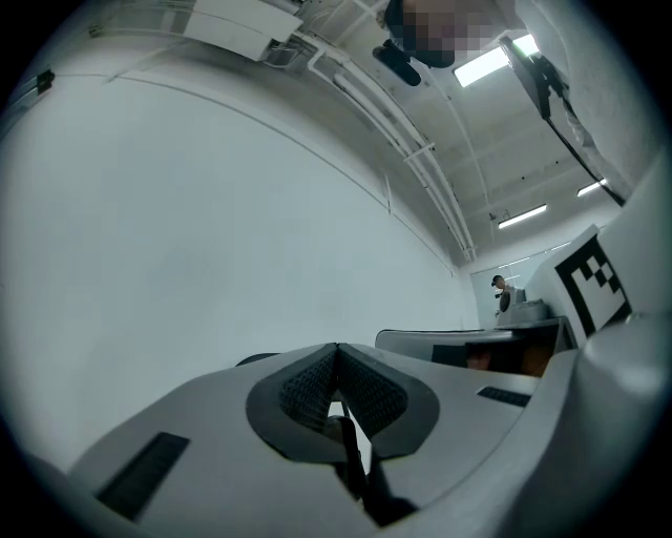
Distance of the spot at <438, 174> from the lens?
(A) 2.81 metres
(B) 1.38 metres
Answer:
B
If you stretched a string from the spot at <387, 204> straight to the spot at <448, 223>, how long would it be?
(A) 0.71 metres
(B) 1.40 metres
Answer:
B
For this image, determine the depth of the spot at <256, 212>.
(A) 3.23 metres
(B) 0.98 metres
(C) 0.54 metres
(D) 1.78 metres
Answer:
C
Kindly provide the distance between the spot at <286, 302> and the spot at <351, 127>.
(A) 1.02 metres
(B) 3.63 metres
(C) 1.93 metres
(D) 6.83 metres
Answer:
C
What is the distance between the camera and the spot at <286, 302>?
(A) 0.13 metres
(B) 0.54 metres
(C) 0.07 metres
(D) 0.27 metres
Answer:
B
What's the camera's distance to the spot at <387, 204>?
(A) 2.85 metres
(B) 1.33 metres
Answer:
B
In the actual world, the spot at <256, 212> is how far from the spot at <438, 174>?
(A) 1.82 metres
(B) 0.88 metres
Answer:
A
